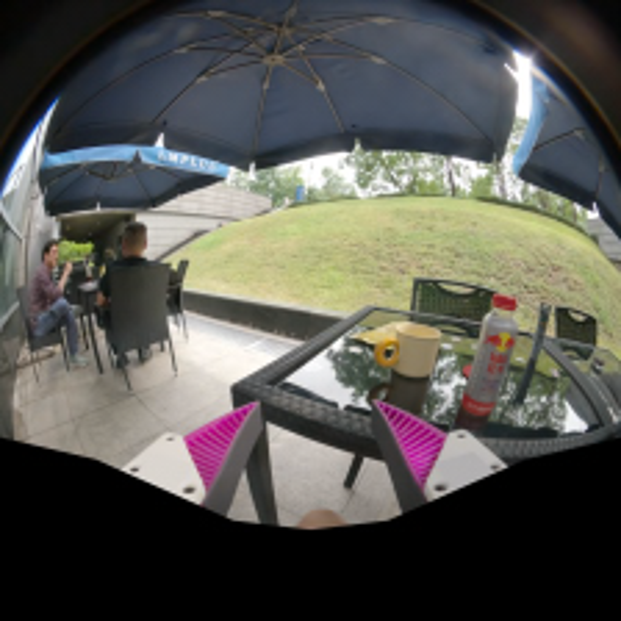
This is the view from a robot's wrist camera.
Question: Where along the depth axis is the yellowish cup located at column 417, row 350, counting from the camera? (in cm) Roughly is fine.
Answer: 39 cm.

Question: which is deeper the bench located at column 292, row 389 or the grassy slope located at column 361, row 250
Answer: The grassy slope.

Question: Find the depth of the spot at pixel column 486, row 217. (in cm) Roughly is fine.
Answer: 344 cm.

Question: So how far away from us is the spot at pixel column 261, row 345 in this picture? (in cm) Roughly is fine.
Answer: 244 cm.

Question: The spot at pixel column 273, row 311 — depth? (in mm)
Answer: 2795 mm.

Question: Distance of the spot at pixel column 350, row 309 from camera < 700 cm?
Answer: Yes.

